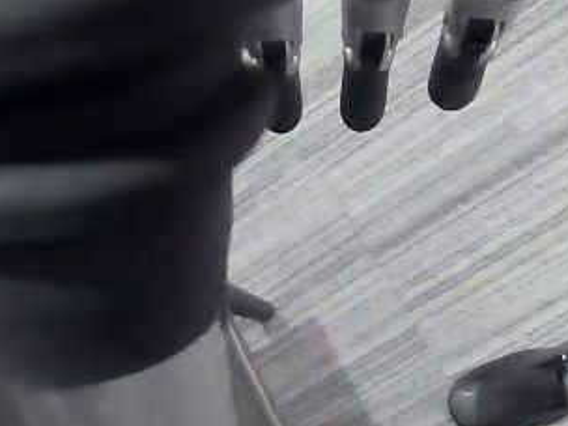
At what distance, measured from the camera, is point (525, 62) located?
25.44 inches

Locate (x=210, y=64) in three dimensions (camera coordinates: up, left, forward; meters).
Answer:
(0.014, 0.007, 0.053)

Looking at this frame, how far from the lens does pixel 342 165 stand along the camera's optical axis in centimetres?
67.8

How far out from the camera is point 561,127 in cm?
62.3

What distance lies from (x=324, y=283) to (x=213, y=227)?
1.944 feet

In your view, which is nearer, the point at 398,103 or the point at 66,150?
the point at 66,150

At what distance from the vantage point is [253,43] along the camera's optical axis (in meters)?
0.13

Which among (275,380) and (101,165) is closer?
(101,165)

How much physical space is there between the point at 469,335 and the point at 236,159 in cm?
58.7

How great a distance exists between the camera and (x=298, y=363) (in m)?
0.63

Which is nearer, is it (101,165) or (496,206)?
(101,165)

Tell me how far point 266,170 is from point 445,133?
0.711 ft

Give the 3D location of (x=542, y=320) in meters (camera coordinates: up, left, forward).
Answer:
(-0.112, -0.269, 0.582)

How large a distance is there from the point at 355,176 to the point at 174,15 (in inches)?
24.86

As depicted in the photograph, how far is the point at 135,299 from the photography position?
61mm

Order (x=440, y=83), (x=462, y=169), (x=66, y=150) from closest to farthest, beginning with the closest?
1. (x=66, y=150)
2. (x=440, y=83)
3. (x=462, y=169)

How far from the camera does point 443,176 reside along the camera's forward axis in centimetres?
64.4

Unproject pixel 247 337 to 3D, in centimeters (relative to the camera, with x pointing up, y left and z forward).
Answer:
(-14.9, 4.4, 66.5)

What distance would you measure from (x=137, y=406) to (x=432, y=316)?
1.878ft

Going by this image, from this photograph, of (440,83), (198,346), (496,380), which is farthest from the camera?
(496,380)

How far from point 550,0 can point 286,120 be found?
1.982ft

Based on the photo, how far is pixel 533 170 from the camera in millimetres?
620

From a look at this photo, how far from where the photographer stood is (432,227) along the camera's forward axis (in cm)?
63.3
